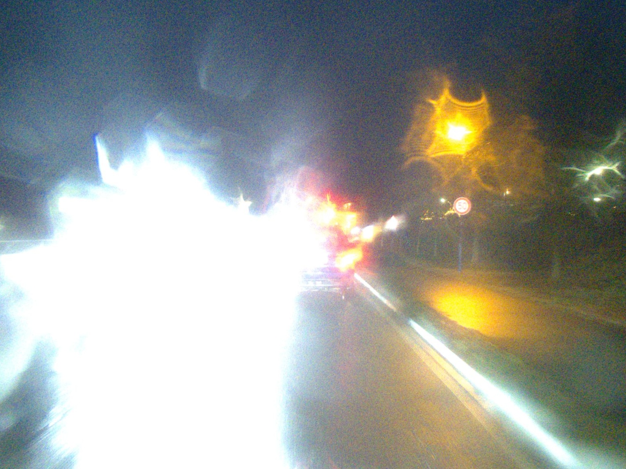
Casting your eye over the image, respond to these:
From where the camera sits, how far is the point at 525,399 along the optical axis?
18.8 feet

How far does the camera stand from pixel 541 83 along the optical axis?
21924 mm

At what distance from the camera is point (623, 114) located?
61.8 feet

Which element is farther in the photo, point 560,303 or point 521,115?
point 521,115

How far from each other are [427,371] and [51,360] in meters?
4.19

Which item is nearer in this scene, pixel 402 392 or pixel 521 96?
pixel 402 392

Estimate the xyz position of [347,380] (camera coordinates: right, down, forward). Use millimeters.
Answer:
(366, 1478, 6948)

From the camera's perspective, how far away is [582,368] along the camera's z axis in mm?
6998

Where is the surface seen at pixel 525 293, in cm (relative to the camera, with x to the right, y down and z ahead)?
(503, 134, 1547)

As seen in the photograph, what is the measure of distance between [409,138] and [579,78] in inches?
236

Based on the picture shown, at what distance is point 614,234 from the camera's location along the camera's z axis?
1107 inches

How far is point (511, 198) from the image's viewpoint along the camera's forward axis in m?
23.2

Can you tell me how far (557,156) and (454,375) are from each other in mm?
14920

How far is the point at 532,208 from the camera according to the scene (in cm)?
2132

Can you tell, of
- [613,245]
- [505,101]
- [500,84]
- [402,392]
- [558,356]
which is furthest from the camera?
[613,245]

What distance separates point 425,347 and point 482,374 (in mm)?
2183

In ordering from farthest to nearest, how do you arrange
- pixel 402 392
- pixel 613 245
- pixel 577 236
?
pixel 577 236
pixel 613 245
pixel 402 392

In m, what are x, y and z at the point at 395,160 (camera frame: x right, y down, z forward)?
(8.08, -6.88, 63.92)

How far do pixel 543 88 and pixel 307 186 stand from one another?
9.95 m

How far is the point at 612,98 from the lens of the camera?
71.7 ft

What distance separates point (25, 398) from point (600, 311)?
34.8ft

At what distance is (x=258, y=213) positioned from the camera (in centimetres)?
1369

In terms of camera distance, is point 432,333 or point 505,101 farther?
point 505,101
